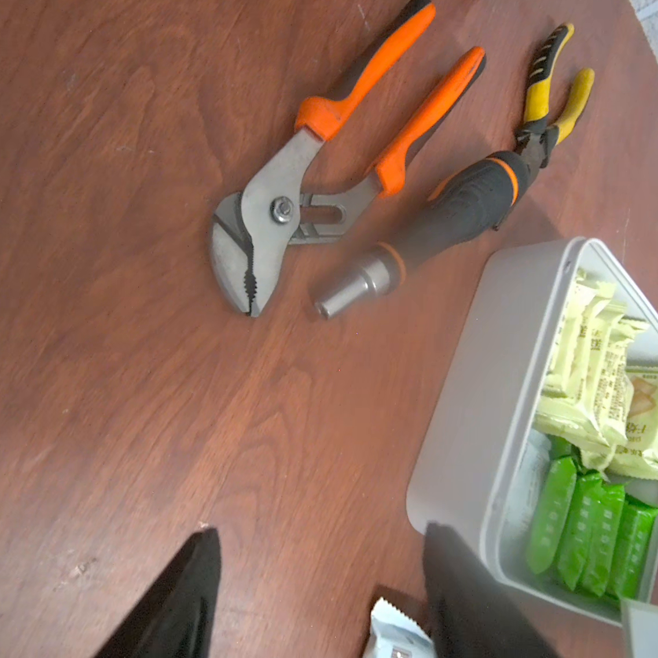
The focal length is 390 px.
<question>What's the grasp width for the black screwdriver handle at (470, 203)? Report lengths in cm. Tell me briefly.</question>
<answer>The width across the black screwdriver handle at (470, 203) works out to 3.2cm.</answer>
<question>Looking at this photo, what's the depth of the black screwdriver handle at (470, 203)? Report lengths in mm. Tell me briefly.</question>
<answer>The distance from the camera to the black screwdriver handle at (470, 203) is 208mm.</answer>
